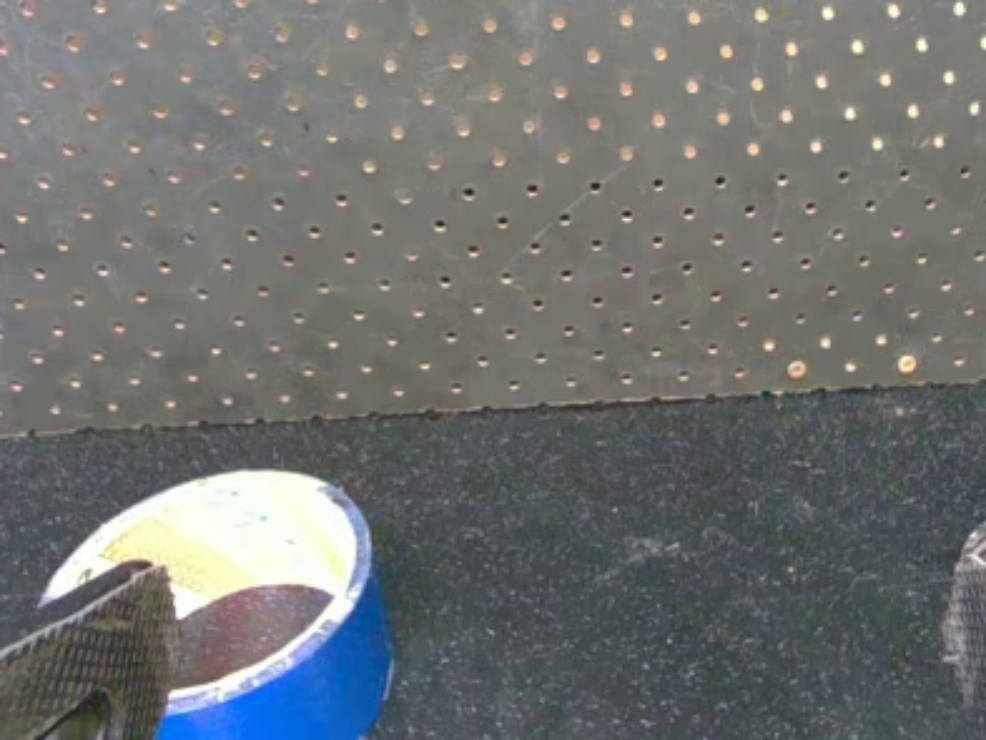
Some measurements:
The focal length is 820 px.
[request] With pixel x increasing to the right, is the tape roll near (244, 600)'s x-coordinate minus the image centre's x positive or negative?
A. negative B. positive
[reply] A. negative
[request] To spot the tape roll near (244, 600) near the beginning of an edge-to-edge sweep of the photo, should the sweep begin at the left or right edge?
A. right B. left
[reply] B. left
